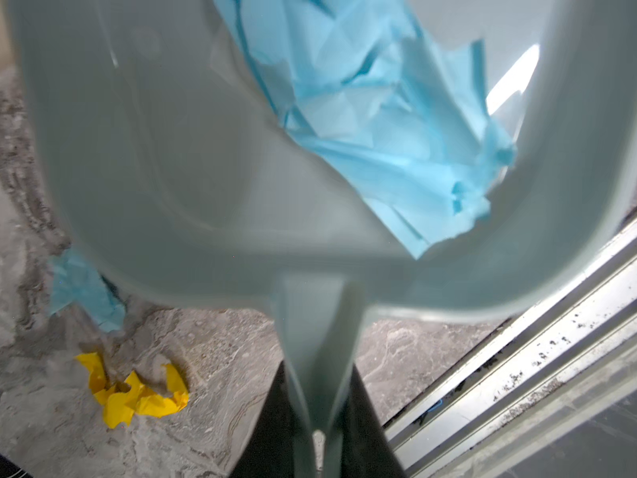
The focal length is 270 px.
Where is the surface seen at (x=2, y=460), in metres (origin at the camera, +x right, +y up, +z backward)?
(-0.469, -0.308, -0.421)

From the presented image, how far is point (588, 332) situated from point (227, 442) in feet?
1.06

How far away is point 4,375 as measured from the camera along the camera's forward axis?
323 mm

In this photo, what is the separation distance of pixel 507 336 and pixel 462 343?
3.0 centimetres

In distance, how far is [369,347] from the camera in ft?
0.71

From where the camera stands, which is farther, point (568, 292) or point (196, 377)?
point (196, 377)

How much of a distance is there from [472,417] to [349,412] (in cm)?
20.2

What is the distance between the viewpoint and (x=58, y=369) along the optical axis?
30.0cm

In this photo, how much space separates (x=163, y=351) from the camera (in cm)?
26.0

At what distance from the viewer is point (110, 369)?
28.3cm

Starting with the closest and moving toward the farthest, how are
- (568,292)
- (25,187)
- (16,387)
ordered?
(568,292)
(25,187)
(16,387)

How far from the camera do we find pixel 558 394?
7.67 inches

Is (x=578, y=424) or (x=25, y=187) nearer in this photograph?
(x=578, y=424)

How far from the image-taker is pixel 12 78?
197 millimetres

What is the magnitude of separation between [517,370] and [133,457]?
0.41 meters

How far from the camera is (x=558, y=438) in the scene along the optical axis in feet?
0.67

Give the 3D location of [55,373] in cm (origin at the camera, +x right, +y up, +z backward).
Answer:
(-28.8, -13.8, -30.4)

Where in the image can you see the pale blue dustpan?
(176, 165)
